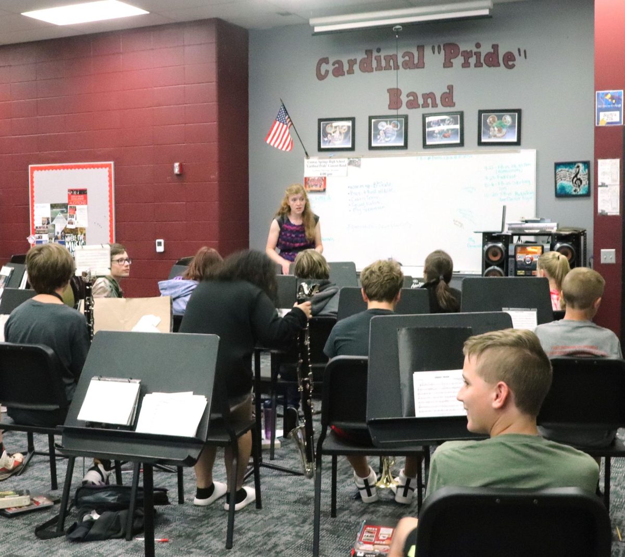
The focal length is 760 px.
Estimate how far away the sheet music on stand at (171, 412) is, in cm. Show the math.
Opposite edges: (138, 414), (203, 414)
Actual span ≈ 20.9 cm
Span in pixels = 203 - 138 = 65 px
Depth = focal length * actual span / span in pixels = 760 * 20.9 / 65 = 244.4 cm
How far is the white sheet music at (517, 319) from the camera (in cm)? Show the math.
Opposite edges: (502, 310), (537, 311)
Actual span ≈ 16.5 cm
Span in pixels = sqrt((537 - 502)^2 + (311 - 310)^2) = 35 px
Depth = focal length * actual span / span in pixels = 760 * 16.5 / 35 = 358.3 cm
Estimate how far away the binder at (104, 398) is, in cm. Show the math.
Opposite edges: (82, 403), (138, 403)
Actual span ≈ 18.4 cm
Span in pixels = 138 - 82 = 56 px
Depth = focal length * actual span / span in pixels = 760 * 18.4 / 56 = 249.7 cm
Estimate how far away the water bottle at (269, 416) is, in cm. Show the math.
Opposite edges: (268, 399), (270, 439)
Actual span ≈ 23.9 cm
Span in pixels = sqrt((270 - 268)^2 + (439 - 399)^2) = 40 px
Depth = focal length * actual span / span in pixels = 760 * 23.9 / 40 = 454.1 cm
